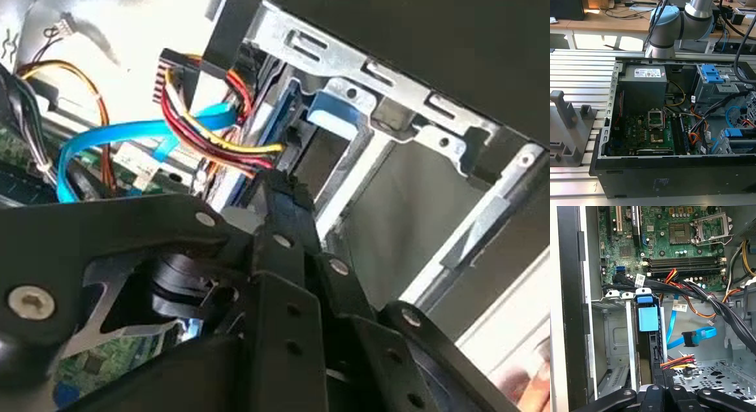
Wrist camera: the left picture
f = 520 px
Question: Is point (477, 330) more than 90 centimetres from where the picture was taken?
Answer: No.

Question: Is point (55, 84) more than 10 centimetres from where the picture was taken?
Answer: Yes.

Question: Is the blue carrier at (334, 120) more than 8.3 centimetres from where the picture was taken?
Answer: Yes.

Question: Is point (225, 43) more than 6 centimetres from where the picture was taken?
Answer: Yes.

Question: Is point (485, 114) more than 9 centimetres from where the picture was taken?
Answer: Yes.

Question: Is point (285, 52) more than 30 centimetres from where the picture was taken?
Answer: No.

